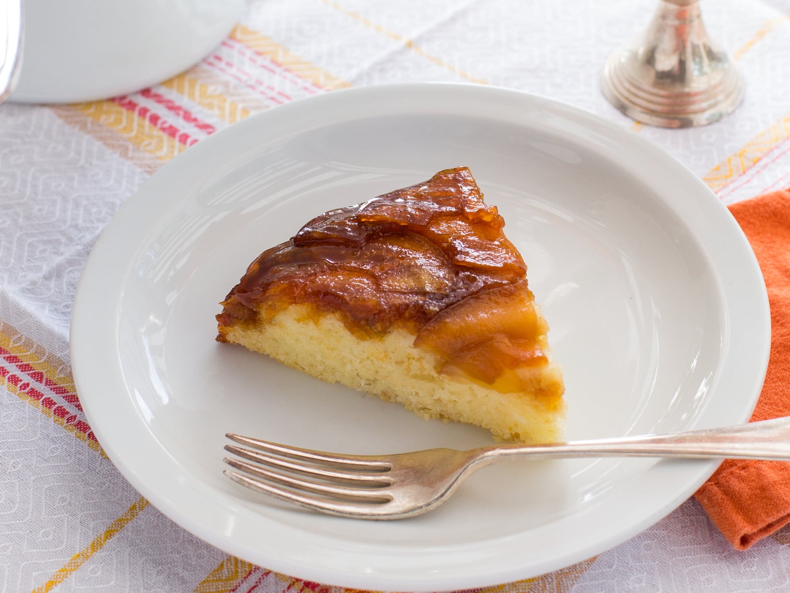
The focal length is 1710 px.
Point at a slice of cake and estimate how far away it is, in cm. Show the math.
Position in the image: (408, 311)
Edges: (255, 260), (557, 365)
Apparent size = √((557 − 255)² + (365 − 260)²) = 320 px
True size ≈ 9.5 cm
Distance = focal length × true size ÷ apparent size = 1710 × 9.5 ÷ 320 = 50.8 cm
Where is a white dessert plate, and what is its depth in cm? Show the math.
Position in the image: (586, 275)
Edges: (71, 349), (766, 312)
Apparent size = √((766 − 71)² + (349 − 312)²) = 696 px
True size ≈ 21.2 cm
Distance = focal length × true size ÷ apparent size = 1710 × 21.2 ÷ 696 = 52.1 cm
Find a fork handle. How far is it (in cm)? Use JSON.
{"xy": [720, 442], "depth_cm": 46.9}
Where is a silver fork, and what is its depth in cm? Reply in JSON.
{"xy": [452, 467], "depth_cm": 47.8}
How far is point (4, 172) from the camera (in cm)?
60.8
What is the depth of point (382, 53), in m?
0.666
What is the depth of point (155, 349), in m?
0.518
